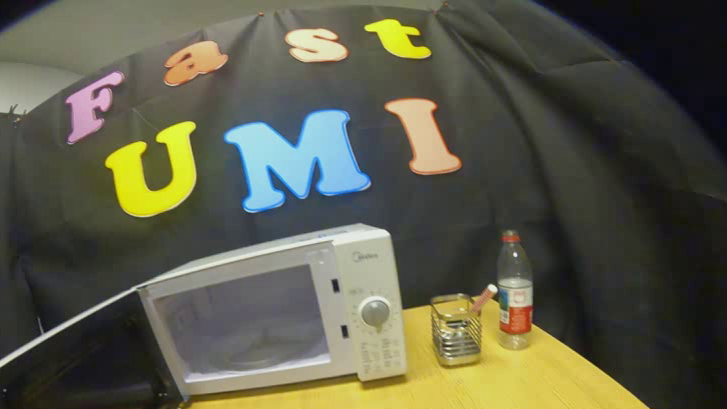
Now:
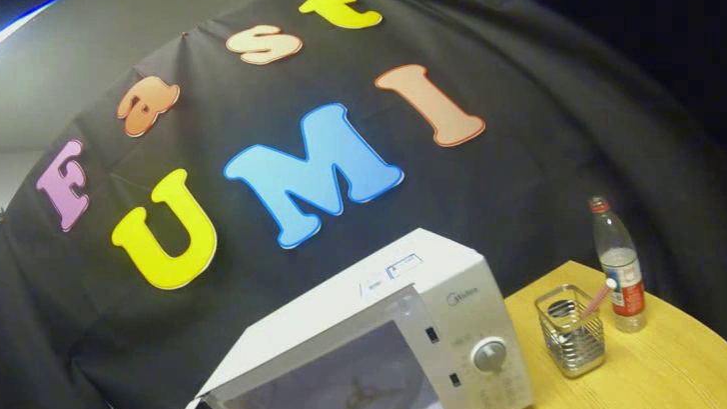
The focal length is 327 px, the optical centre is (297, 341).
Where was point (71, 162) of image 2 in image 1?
[106, 89]
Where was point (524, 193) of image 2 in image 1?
[469, 228]
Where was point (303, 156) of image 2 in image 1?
[294, 143]
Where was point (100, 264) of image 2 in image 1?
[85, 179]
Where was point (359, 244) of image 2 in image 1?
[306, 226]
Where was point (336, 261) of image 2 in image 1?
[282, 233]
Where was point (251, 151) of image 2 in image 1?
[255, 126]
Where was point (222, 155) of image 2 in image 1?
[230, 121]
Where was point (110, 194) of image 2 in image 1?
[123, 124]
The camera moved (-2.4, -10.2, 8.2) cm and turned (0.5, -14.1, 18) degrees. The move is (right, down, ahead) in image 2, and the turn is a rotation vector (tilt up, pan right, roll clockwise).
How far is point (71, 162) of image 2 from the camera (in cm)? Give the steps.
In image 1: (106, 89)
Lens distortion: too large to triangulate
Depth by eye ≈ 72.3 cm
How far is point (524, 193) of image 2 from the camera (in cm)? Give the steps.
In image 1: (469, 228)
Lens distortion: too large to triangulate
Depth by eye ≈ 53.1 cm
